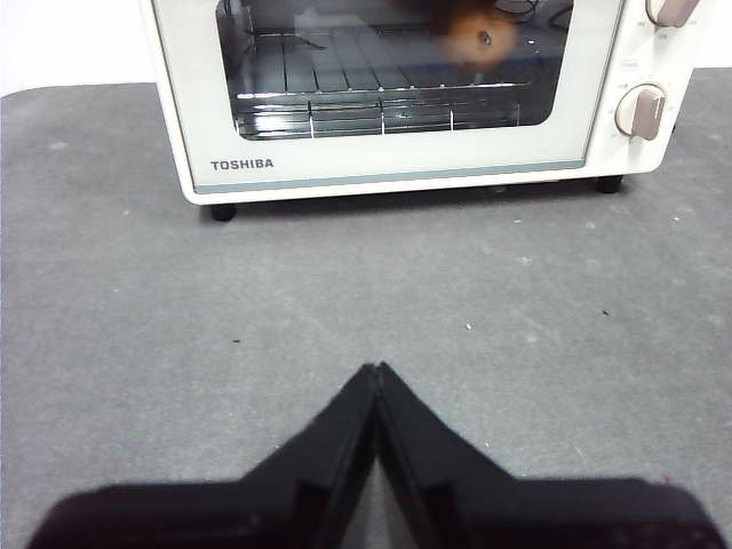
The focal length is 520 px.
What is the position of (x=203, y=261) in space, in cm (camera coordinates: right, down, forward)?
(-11.7, -1.0, 35.5)

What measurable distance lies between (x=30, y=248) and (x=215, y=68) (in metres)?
0.19

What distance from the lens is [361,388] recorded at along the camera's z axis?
0.369 feet

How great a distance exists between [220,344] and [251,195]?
0.12m

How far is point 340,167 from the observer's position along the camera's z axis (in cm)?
37.0

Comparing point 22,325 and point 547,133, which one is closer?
point 22,325

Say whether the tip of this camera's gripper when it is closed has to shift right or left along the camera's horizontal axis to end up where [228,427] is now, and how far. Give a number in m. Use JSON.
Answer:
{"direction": "left", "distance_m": 0.070}

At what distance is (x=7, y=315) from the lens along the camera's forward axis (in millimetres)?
308

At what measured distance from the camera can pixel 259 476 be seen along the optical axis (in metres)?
0.08

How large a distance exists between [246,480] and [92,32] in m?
0.74

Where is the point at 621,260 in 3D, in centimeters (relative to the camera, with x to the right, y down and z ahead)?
(16.9, -1.0, 35.7)

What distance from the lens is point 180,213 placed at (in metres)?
0.41

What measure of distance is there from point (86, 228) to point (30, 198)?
0.267 ft

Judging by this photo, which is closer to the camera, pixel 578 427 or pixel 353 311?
pixel 578 427

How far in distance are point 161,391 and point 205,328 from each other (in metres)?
0.05

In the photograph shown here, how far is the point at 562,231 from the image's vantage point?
1.268 ft

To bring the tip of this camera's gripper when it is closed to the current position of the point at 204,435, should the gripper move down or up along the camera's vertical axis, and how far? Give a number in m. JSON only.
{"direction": "down", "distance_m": 0.044}

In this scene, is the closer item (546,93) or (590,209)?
(546,93)

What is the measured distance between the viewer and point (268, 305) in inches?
12.43

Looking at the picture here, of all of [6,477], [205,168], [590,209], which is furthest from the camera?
[590,209]

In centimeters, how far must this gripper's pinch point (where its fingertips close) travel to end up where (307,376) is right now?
15.3

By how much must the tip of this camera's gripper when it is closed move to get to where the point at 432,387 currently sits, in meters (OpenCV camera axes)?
(0.029, 0.027, 0.141)

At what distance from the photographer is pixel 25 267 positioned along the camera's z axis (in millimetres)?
348

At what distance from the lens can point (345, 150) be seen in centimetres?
36.3

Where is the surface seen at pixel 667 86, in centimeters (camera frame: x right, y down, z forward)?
(20.4, -13.2, 36.3)

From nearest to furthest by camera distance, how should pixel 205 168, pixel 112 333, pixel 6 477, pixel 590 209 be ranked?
pixel 6 477, pixel 112 333, pixel 205 168, pixel 590 209

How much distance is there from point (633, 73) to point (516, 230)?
129 mm
